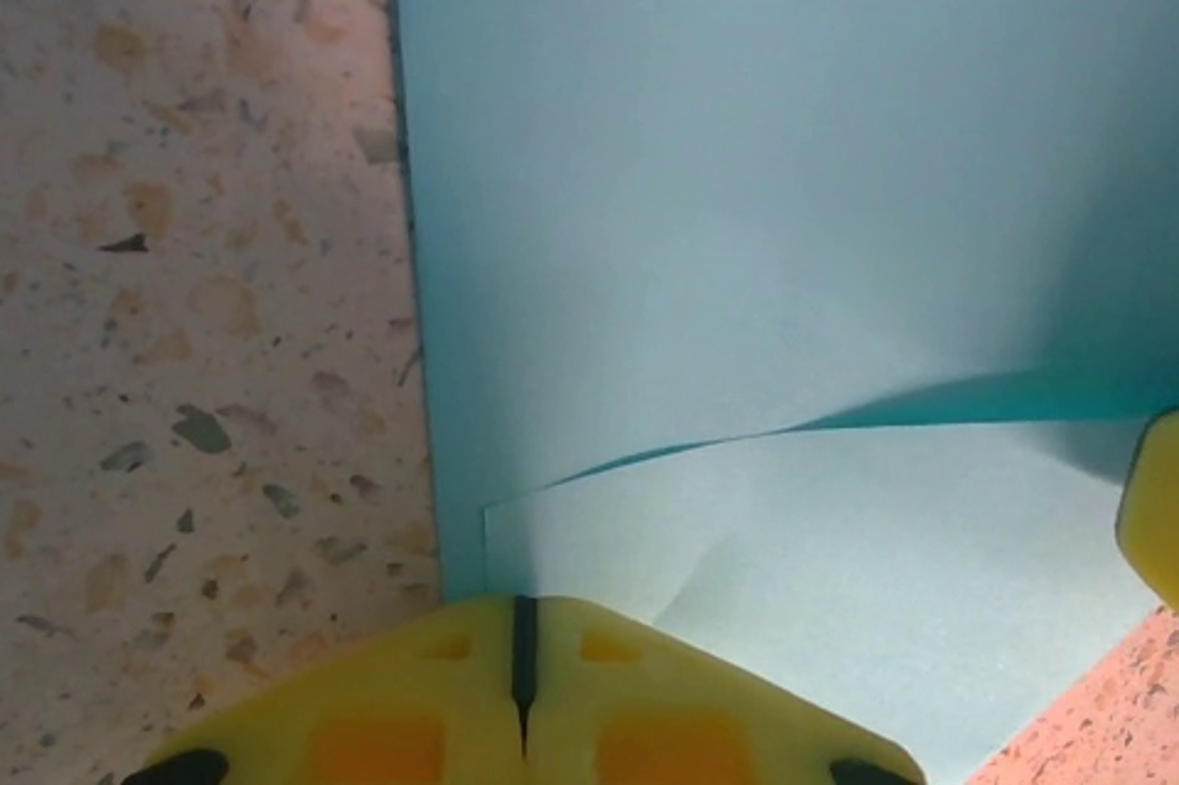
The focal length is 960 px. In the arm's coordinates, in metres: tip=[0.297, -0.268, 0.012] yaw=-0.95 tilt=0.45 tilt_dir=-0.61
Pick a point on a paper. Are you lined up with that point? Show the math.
Paper: at (850, 62)
Spot straight below the gripper: (519, 636)
Gap right in the picture ≈ 0.033 m
Gap up in the picture ≈ 0.055 m
Picture right, in the arm's axes = (cos(yaw), sin(yaw)) = (cos(-0.95), sin(-0.95)) = (0.582, -0.813)
Picture up, in the arm's axes = (-sin(yaw), cos(yaw)) = (0.813, 0.582)
Move = gap right · picture right + gap up · picture up = 0.033 · (0.582, -0.813) + 0.055 · (0.813, 0.582) = (0.064, 0.005) m
New position = tip + move = (0.297, -0.268) + (0.064, 0.005) = (0.361, -0.263) m
Distance to move = √(0.064² + 0.005²) = 0.064 m
Lined up (within 0.02 m)? 0.064 ≥ 0.02, so no
